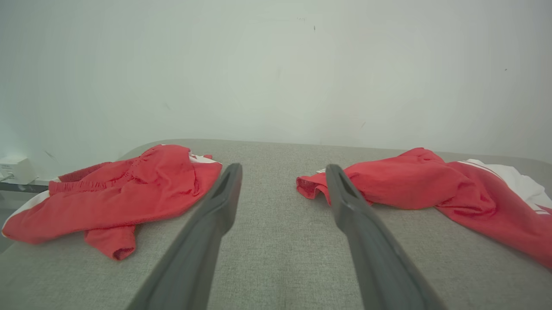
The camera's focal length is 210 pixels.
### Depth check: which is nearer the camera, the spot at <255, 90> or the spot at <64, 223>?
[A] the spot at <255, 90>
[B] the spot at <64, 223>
[B] the spot at <64, 223>

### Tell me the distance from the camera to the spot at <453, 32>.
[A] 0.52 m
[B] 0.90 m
[A] 0.52 m

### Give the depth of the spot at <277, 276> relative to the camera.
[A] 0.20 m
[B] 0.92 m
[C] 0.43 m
[A] 0.20 m

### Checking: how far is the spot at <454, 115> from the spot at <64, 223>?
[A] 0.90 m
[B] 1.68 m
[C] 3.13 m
[A] 0.90 m

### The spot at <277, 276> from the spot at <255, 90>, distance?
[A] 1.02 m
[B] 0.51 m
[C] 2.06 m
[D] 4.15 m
[B] 0.51 m

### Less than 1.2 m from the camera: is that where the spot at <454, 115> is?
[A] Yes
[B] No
[A] Yes

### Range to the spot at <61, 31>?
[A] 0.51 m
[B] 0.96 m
[A] 0.51 m

